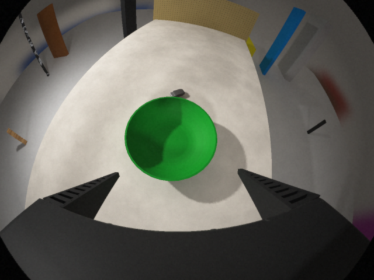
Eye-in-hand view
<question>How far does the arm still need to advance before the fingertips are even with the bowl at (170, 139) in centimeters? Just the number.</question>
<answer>13.4</answer>
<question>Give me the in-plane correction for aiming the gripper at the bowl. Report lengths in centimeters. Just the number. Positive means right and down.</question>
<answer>[-1.9, -0.3]</answer>
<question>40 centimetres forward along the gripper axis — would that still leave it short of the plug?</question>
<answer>No.</answer>
